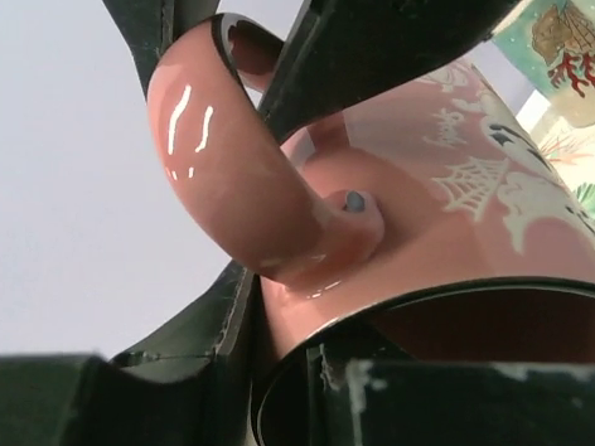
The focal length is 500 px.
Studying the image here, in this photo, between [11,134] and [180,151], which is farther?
[11,134]

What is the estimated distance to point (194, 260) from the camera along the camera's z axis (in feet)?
1.995

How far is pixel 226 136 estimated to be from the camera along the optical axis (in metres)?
0.071

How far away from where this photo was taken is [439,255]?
79 mm

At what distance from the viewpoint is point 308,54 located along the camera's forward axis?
7.9 centimetres

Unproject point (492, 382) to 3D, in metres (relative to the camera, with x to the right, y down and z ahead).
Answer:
(0.013, 0.011, 0.033)

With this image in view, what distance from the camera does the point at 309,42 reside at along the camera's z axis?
0.251 ft

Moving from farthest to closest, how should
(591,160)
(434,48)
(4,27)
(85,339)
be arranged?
(85,339)
(4,27)
(591,160)
(434,48)

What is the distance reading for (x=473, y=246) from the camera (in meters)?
0.079

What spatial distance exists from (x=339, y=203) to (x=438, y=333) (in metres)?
0.072

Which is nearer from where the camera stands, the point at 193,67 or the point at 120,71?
the point at 193,67

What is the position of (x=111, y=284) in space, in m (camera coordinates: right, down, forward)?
(-0.220, 0.072, 0.591)

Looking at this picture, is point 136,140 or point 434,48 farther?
point 136,140

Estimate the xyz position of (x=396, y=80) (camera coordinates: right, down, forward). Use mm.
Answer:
(16, -23, 78)

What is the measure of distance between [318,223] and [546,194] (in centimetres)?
4.7

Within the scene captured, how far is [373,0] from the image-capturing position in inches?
2.54

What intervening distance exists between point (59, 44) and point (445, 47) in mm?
568

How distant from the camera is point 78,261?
1.898 feet

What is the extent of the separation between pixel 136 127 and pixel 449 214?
536 mm

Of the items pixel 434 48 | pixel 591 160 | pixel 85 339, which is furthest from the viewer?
pixel 85 339

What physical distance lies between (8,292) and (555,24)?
2.098 ft

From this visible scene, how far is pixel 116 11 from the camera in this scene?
0.270ft
